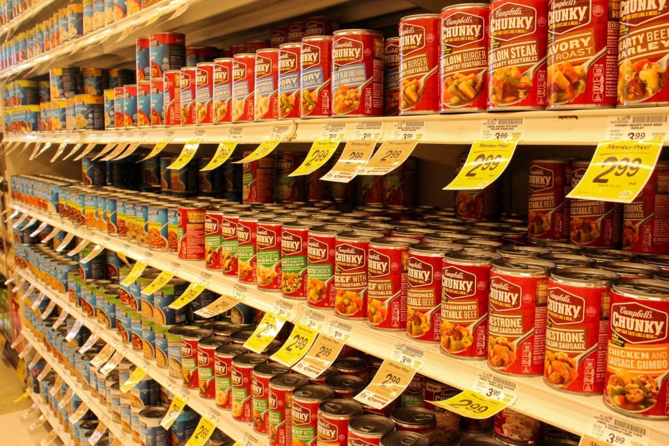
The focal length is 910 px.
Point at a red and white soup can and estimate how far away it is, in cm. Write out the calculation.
Location: (357, 73)
Edges: (357, 29), (357, 116)
Span in the image = 116 − 29 = 87 px
True span ≈ 10.7 cm
Distance = focal length × true span ÷ span in the image = 910 × 10.7 ÷ 87 = 111.9 cm
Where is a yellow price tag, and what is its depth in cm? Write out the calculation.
Location: (618, 171)
Edges: (568, 197), (662, 144)
Span in the image = √((662 − 568)² + (197 − 144)²) = 108 px
True span ≈ 9.6 cm
Distance = focal length × true span ÷ span in the image = 910 × 9.6 ÷ 108 = 80.9 cm
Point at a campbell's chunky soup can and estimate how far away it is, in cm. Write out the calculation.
Location: (577, 329)
Edges: (573, 392), (581, 268)
Span in the image = √((581 − 573)² + (392 − 268)²) = 124 px
True span ≈ 12.2 cm
Distance = focal length × true span ÷ span in the image = 910 × 12.2 ÷ 124 = 89.5 cm
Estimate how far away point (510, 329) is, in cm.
93.9
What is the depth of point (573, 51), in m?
0.885
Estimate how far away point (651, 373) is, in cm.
83.9
